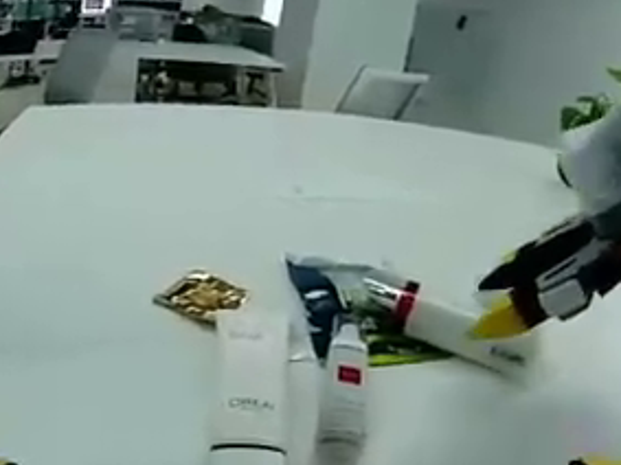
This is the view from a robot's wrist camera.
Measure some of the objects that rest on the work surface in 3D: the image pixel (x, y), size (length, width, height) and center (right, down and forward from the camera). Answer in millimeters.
- small white bottle: [341, 435]; [110, 29, 30]; [20, 106, 295] mm

